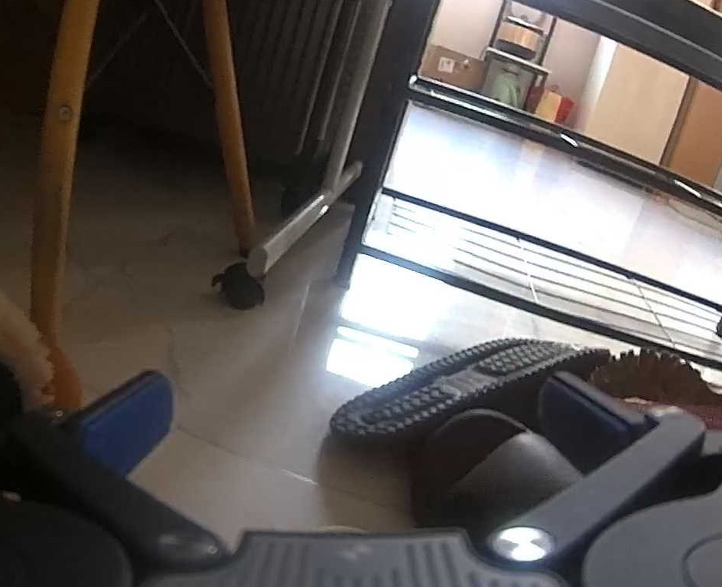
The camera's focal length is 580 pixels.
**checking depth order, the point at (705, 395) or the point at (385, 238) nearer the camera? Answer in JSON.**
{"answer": "point at (705, 395)"}

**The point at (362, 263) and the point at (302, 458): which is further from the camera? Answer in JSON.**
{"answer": "point at (362, 263)"}

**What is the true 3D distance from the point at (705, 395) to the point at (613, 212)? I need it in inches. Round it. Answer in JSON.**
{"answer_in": 58}

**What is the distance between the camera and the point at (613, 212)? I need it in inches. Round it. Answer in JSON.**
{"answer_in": 71}

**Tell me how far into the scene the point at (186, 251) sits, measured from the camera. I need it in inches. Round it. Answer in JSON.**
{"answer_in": 27}

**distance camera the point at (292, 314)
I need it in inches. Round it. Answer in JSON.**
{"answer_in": 25}

